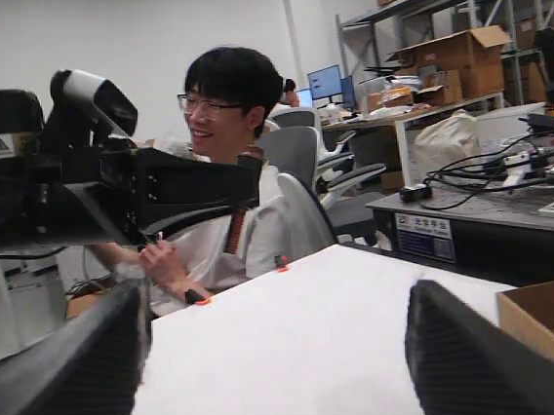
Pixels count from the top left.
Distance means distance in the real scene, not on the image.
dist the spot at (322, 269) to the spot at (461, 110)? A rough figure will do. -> 3.0 m
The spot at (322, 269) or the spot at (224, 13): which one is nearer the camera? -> The spot at (322, 269)
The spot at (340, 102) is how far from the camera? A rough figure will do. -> 4.4 m
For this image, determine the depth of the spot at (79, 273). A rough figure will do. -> 2.8 m
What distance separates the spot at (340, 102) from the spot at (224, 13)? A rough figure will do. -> 1.3 m
